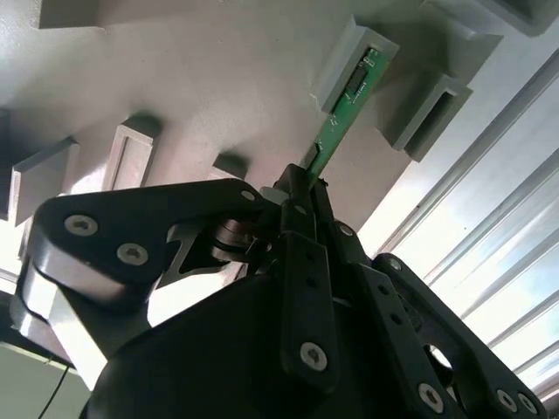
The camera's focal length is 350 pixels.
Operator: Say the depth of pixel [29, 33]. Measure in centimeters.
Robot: 15.3 cm, roughly.
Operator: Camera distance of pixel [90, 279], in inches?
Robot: That's 2.7 in.
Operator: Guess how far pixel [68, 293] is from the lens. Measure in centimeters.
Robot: Estimated at 7.1 cm.
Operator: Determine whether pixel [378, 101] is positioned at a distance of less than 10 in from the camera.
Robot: yes
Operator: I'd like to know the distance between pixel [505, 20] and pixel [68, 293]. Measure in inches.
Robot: Around 5.8 in, point to point.
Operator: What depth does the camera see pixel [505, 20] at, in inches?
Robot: I'd say 4.4 in.
